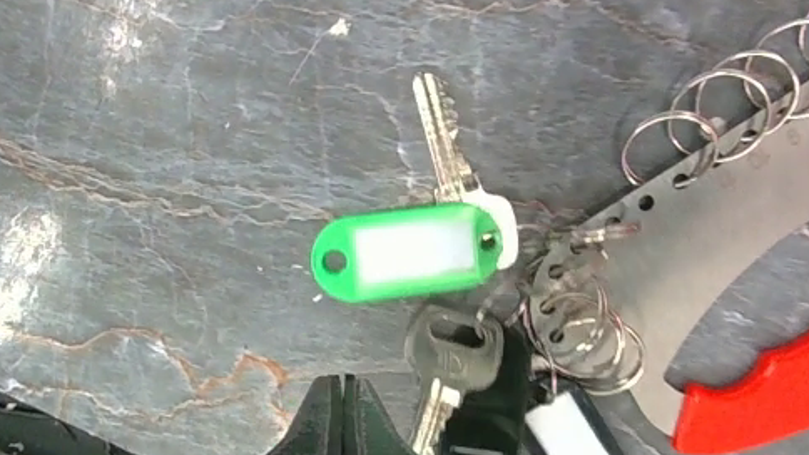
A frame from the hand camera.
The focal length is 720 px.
Q: Which way does the green-tagged key seen at [422, 250] have to go in the picture to reach the white label seen at [560, 427]? Up or down?
A: down
Q: Check this for me: is the green-tagged key seen at [422, 250] narrower than 4 centimeters? (yes/no)
A: yes
Q: The white label seen at [560, 427] is the destination. Which way should the green-tagged key seen at [422, 250] be pushed: left or right?
A: right
